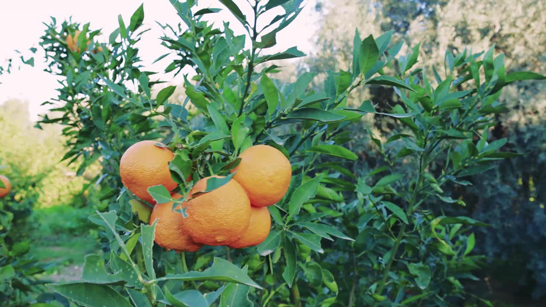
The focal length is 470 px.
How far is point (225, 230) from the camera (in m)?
0.498
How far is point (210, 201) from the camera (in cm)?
49.2
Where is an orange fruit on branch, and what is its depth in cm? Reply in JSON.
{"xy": [217, 213], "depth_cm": 48.9}
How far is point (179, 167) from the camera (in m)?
0.486
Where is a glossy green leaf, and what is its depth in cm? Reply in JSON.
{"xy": [216, 275], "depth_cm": 36.7}
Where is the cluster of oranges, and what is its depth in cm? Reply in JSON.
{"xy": [211, 207], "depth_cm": 49.1}
